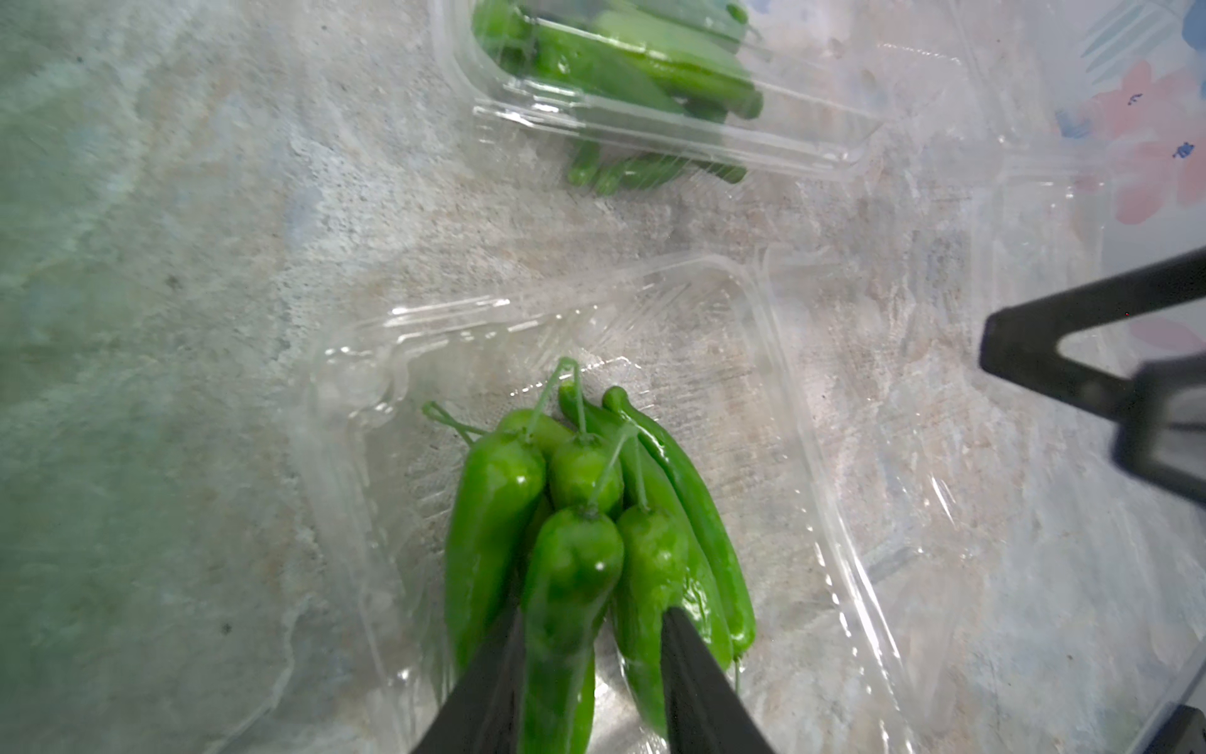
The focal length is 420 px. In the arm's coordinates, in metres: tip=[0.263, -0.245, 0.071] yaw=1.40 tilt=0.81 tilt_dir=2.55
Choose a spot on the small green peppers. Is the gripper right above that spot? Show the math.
Small green peppers: pixel (568, 562)
Going straight down, the gripper lands at: (582, 615)
Error right in the picture ≈ -0.005 m
Error up in the picture ≈ 0.011 m
Picture right, in the arm's axes = (cos(yaw), sin(yaw)) = (cos(1.40), sin(1.40)) = (0.170, 0.985)
Picture up, in the arm's axes = (-sin(yaw), cos(yaw)) = (-0.985, 0.170)
Move = error right × picture right + error up × picture up = -0.005 × (0.170, 0.985) + 0.011 × (-0.985, 0.170) = (-0.012, -0.003) m
Target = tip + move = (0.263, -0.245) + (-0.012, -0.003) = (0.251, -0.248) m
Distance to move = √((-0.012)² + (-0.003)²) = 0.012 m
Lined up (within 0.02 m)? 0.012 < 0.02, so yes
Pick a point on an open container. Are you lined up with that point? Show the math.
Open container: pixel (816, 418)
Going straight down, the gripper lands at: (582, 615)
Error right in the picture ≈ 0.147 m
Error up in the picture ≈ 0.062 m
Picture right, in the arm's axes = (cos(yaw), sin(yaw)) = (cos(1.40), sin(1.40)) = (0.170, 0.985)
Picture up, in the arm's axes = (-sin(yaw), cos(yaw)) = (-0.985, 0.170)
Move = error right × picture right + error up × picture up = 0.147 × (0.170, 0.985) + 0.062 × (-0.985, 0.170) = (-0.036, 0.155) m
Target = tip + move = (0.263, -0.245) + (-0.036, 0.155) = (0.227, -0.090) m
Distance to move = √((-0.036)² + 0.155²) = 0.159 m
Lined up (within 0.02 m)? 0.159 ≥ 0.02, so no
